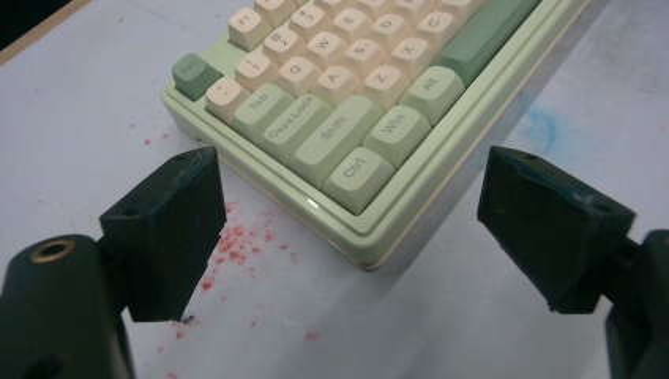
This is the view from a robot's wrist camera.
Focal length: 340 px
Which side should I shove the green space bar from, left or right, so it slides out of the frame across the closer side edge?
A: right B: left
B
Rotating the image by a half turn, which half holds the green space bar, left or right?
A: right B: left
B
